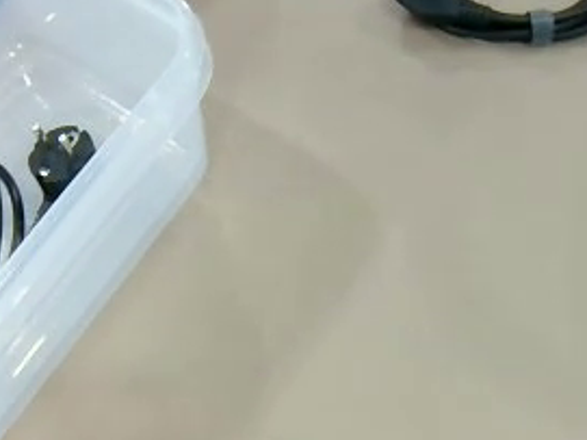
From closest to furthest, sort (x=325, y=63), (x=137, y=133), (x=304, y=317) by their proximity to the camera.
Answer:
1. (x=137, y=133)
2. (x=304, y=317)
3. (x=325, y=63)

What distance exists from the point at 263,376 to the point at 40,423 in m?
0.124

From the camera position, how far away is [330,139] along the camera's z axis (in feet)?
1.489

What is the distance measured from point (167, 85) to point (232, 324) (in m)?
0.134

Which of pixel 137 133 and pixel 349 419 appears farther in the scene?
pixel 349 419

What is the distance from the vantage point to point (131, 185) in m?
0.358

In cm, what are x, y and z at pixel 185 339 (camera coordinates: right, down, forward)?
(-5.8, 6.2, 41.0)

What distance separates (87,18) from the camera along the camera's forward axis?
16.28 inches

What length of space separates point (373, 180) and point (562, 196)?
10.6cm

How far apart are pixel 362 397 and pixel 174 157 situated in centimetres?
15.5

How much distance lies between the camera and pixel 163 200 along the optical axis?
417 millimetres

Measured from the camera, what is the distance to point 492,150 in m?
0.440

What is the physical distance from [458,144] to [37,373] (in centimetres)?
26.5

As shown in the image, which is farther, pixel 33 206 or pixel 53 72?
pixel 53 72

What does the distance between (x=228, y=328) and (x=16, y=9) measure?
0.238 meters

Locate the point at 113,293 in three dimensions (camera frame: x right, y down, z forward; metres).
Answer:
(-0.098, 0.038, 0.421)

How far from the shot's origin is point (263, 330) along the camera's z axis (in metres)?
0.407

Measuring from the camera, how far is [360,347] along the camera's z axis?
0.397m

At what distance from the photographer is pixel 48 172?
40.1 cm

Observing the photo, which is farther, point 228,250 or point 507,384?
point 228,250

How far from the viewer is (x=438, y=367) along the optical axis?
389 mm

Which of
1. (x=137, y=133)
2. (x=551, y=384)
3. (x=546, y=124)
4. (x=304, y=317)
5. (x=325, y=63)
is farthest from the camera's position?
(x=325, y=63)

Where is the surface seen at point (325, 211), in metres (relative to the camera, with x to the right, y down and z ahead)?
(0.018, -0.005, 0.433)
